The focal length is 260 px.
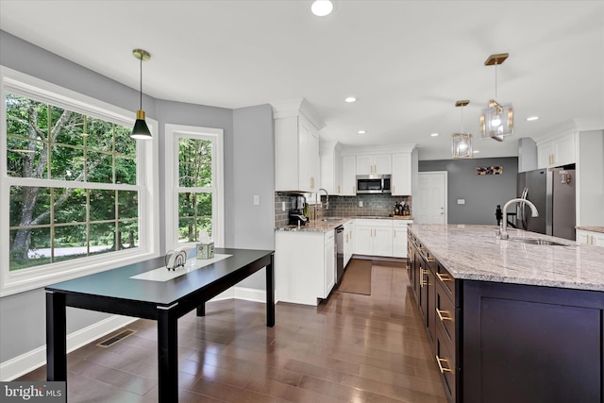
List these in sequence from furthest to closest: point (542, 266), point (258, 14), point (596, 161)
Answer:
point (596, 161), point (258, 14), point (542, 266)

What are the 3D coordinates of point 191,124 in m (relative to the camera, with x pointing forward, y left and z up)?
(3.14, 1.33, 0.93)

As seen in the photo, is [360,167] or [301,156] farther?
[360,167]

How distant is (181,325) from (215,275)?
4.14 ft

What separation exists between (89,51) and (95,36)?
275 mm

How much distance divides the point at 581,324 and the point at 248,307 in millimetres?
2723

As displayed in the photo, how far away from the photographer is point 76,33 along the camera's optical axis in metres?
1.83

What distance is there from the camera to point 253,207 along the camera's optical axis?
323 cm

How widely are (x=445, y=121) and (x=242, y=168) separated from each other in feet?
9.79

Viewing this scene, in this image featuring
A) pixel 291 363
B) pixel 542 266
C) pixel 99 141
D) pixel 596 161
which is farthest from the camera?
pixel 596 161

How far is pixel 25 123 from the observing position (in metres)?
2.02

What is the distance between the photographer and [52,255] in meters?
2.15

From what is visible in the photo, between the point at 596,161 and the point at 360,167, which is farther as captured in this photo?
the point at 360,167

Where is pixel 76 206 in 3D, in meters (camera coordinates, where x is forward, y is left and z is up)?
(2.32, 2.00, -0.04)

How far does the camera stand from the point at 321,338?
7.65ft

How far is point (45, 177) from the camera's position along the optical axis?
6.93 ft

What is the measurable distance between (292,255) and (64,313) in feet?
6.82

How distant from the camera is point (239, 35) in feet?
6.07

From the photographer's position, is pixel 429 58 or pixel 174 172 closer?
pixel 429 58

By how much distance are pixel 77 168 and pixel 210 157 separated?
4.32ft

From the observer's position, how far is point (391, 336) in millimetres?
2361

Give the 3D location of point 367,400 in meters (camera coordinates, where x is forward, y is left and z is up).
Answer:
(1.60, -0.40, -1.22)

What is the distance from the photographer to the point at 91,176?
2.42 m
